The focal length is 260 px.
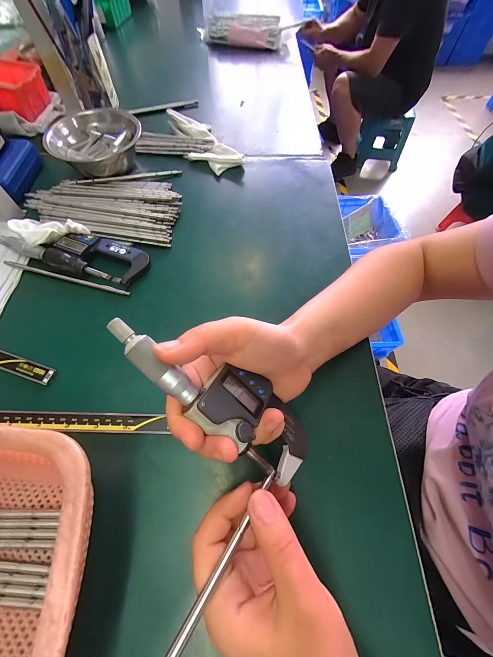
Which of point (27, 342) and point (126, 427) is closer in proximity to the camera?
point (126, 427)

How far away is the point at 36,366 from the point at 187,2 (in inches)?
48.15

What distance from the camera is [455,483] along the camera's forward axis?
0.848ft

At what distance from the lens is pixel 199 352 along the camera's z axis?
0.16 metres

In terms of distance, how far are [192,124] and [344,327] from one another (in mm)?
419

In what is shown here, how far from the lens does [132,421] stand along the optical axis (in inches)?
9.10

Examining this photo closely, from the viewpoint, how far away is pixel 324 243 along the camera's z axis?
33.7cm

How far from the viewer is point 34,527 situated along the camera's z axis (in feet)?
0.63

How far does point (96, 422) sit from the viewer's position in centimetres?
23.1

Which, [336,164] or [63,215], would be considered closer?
[63,215]

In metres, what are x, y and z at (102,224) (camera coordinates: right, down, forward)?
(-0.180, -0.131, 0.325)

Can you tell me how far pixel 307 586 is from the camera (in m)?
0.13

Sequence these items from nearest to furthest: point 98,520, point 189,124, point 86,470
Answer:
point 86,470 < point 98,520 < point 189,124

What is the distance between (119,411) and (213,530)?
133 millimetres

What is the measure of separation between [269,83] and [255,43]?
9.6cm

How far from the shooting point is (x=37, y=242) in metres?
0.30

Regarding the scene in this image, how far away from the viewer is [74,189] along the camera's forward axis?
348mm

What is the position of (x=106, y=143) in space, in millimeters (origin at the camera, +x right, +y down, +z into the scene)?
(-202, -268, 375)

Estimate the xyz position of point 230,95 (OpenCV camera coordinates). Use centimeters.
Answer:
(-4.4, -63.8, 70.9)

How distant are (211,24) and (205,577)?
0.92 metres

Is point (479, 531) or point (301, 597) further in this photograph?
point (479, 531)

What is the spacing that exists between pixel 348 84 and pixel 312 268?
1.28 meters

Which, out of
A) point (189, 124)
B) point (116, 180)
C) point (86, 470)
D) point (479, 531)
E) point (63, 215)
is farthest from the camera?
point (189, 124)
